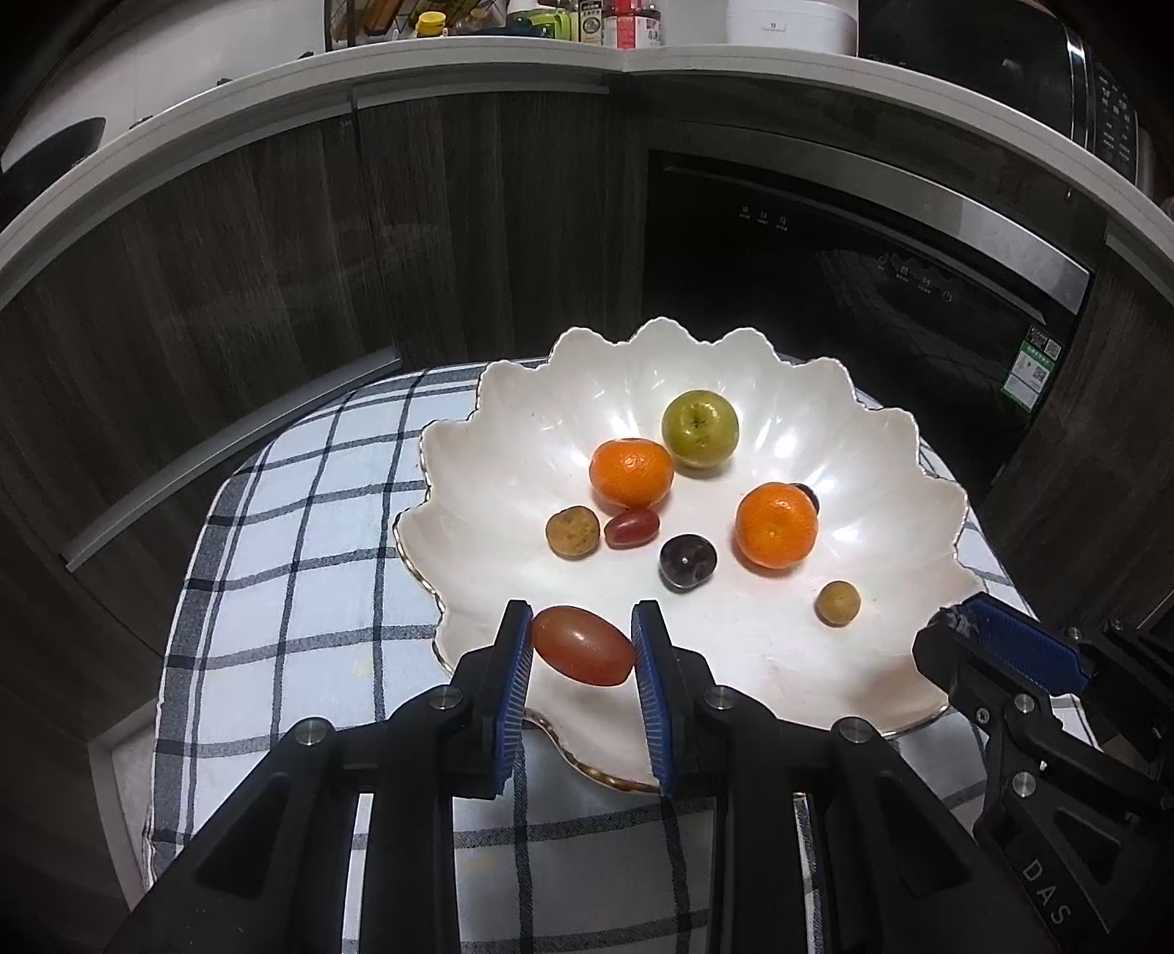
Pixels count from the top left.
### If an editor dragged the two together until they overlapped, respecting occlusion by depth, which of the oblong red grape tomato seen at (x=582, y=654) or the brown speckled round fruit seen at (x=571, y=531) would stay fully visible? Format: JSON
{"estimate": "the oblong red grape tomato"}

### If this were one lens of a stereo pair, which would show the larger disparity between left and right images: the brown speckled round fruit seen at (x=571, y=531) or the oblong red grape tomato seen at (x=582, y=654)? Format: JSON
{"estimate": "the oblong red grape tomato"}

